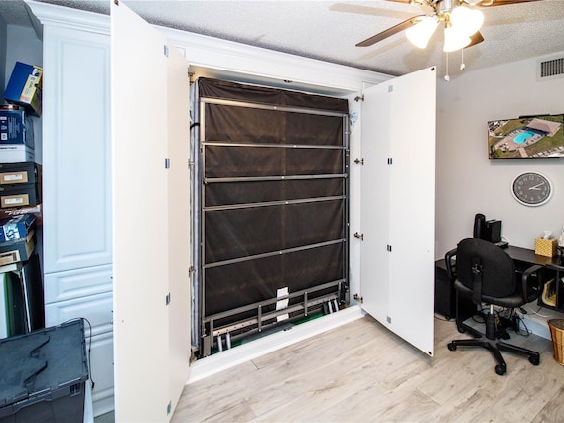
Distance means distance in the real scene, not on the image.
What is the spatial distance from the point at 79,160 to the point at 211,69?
1.09 meters

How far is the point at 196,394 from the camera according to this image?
6.89 feet

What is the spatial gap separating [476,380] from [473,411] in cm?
34

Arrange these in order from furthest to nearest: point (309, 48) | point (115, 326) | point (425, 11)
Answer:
point (309, 48) → point (425, 11) → point (115, 326)

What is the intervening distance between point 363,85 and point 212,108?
59.7 inches

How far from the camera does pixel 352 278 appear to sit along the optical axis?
318 centimetres

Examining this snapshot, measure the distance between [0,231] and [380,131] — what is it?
8.87 ft

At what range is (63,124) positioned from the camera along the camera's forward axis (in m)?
1.81

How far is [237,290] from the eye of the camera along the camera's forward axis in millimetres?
2601

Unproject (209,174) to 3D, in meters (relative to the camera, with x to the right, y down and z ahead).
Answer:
(-0.57, -0.29, 2.40)

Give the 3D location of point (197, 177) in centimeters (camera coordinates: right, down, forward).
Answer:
(-65, -26, 234)

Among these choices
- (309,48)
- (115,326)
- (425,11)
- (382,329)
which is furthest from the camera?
(382,329)

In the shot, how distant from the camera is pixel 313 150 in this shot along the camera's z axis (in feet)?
9.45

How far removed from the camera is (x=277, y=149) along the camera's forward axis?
2.68m

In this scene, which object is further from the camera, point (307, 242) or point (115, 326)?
point (307, 242)

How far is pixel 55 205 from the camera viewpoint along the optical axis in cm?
182

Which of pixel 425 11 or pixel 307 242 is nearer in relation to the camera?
pixel 425 11

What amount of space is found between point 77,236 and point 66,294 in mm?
356

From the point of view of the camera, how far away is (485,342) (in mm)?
2442

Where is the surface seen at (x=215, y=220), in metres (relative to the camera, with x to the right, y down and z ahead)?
(-0.53, 0.08, 2.46)

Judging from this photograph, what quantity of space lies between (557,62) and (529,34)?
67 centimetres

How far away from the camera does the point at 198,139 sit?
233cm

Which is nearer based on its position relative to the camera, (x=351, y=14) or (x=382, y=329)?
(x=351, y=14)
